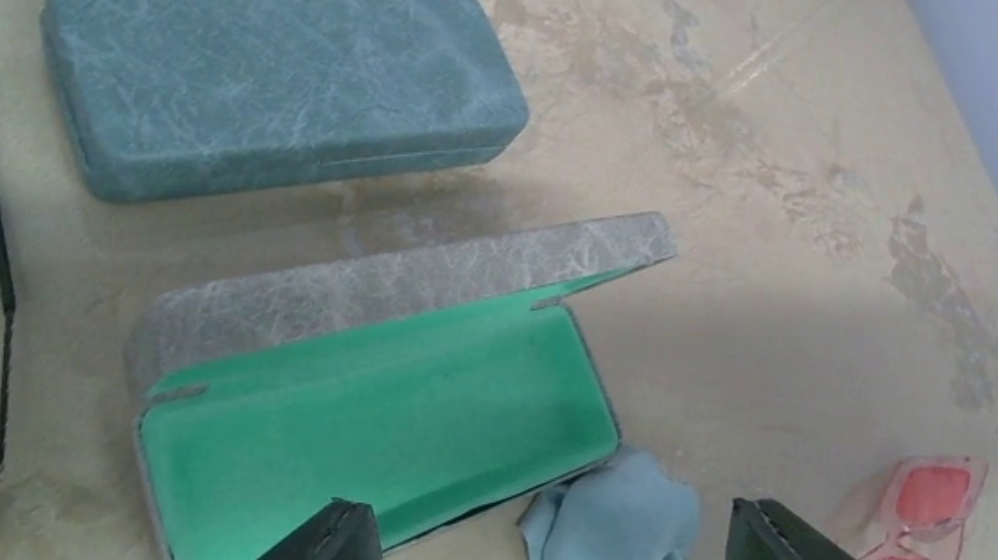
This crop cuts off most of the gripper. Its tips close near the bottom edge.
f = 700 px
Advance the TCP 25 centimetres along its approach direction: would it remain short of the light blue cloth at (x=607, y=537)? Answer: No.
Work out where to send the fingers, relative to themselves, to reach the blue-grey case at (x=201, y=88). [centimetres] Answer: Left by 10.9 centimetres, up by 3.5 centimetres, forward by 14.9 centimetres.
Where along the depth axis is the green case at (x=420, y=385), counting from the camera, in centimetres? Answer: 25.5 centimetres.
How far is the light blue cloth at (x=607, y=537) displaced sideways from the gripper fingers, in centimetres? Answer: Right by 2.0 centimetres.
